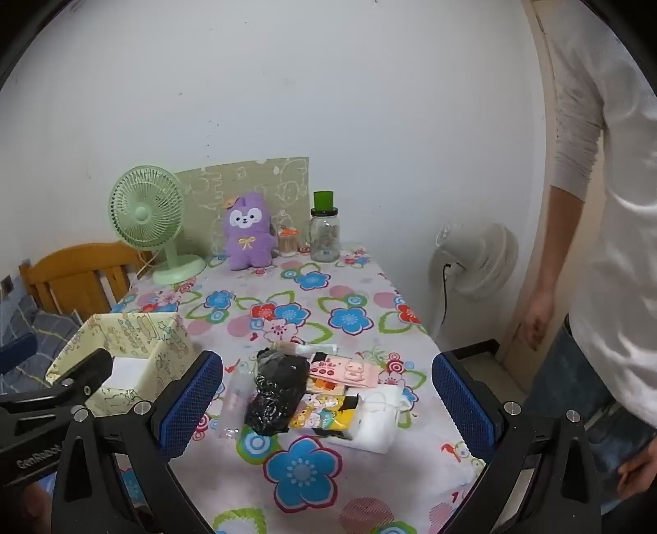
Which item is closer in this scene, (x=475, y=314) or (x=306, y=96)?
(x=306, y=96)

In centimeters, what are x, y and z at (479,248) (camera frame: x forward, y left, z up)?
(69.6, -48.8, 10.5)

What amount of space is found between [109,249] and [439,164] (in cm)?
120.0

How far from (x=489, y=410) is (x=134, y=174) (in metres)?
0.68

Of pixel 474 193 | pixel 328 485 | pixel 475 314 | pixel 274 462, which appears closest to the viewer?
pixel 328 485

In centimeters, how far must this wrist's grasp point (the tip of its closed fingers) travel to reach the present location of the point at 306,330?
31.0

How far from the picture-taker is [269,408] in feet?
0.83

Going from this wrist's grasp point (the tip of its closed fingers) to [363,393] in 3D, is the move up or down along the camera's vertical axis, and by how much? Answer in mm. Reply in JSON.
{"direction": "down", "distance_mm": 99}

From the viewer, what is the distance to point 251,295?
542 mm

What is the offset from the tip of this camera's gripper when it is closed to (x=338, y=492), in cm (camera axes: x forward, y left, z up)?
(6.0, -1.1, -17.6)

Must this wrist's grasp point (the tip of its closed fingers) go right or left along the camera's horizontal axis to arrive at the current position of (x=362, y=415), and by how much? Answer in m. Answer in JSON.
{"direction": "right", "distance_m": 0.039}

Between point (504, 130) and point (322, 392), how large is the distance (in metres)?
1.11

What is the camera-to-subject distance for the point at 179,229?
0.55 metres

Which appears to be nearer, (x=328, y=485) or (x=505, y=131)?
(x=328, y=485)

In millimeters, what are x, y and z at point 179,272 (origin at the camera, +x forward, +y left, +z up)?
(618, 408, 23)

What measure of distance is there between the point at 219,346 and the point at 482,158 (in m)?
1.03

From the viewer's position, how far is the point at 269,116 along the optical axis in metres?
0.61

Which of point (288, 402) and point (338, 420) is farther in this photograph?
point (288, 402)

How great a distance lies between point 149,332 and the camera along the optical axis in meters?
0.31

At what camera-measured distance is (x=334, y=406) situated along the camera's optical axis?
25.4 centimetres

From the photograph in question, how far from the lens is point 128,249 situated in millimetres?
663

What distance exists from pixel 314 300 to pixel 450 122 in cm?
76.2

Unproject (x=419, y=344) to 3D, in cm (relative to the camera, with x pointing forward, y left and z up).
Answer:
(38.9, -15.4, -10.5)

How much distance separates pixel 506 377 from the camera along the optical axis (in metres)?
1.07

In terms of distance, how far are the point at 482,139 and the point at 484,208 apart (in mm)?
282

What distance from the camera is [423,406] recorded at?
283 mm

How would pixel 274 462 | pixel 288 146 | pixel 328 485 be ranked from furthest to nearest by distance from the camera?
1. pixel 288 146
2. pixel 274 462
3. pixel 328 485
